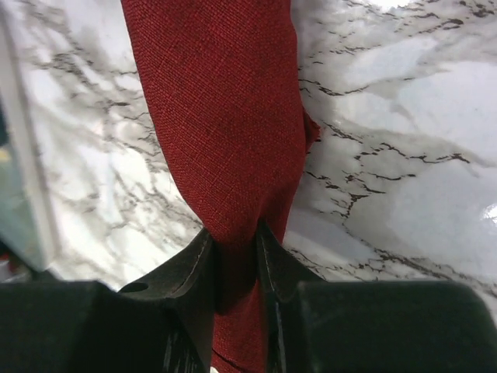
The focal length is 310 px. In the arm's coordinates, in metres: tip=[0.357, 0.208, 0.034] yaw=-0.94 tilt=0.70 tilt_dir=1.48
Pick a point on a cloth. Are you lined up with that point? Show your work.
Cloth: pixel (216, 60)
Where the gripper would land if it went straight down: (256, 212)
Offset right in the image: about 0.011 m (measured in the arm's xy plane; from this camera angle, the point appears left of the landing spot)
Offset up in the image: about 0.078 m
Image right, in the arm's axes = (cos(yaw), sin(yaw)) = (cos(-0.94), sin(-0.94)) = (0.590, -0.808)
Image up, in the arm's axes = (-sin(yaw), cos(yaw)) = (0.808, 0.590)
Move = offset right * image right + offset up * image up = 0.011 * (0.590, -0.808) + 0.078 * (0.808, 0.590) = (0.070, 0.037) m
Goal = tip + move = (0.357, 0.208) + (0.070, 0.037) = (0.427, 0.245) m
Distance to move = sqrt(0.070^2 + 0.037^2) = 0.079 m
Lined up (within 0.02 m)? 0.079 >= 0.02, so no
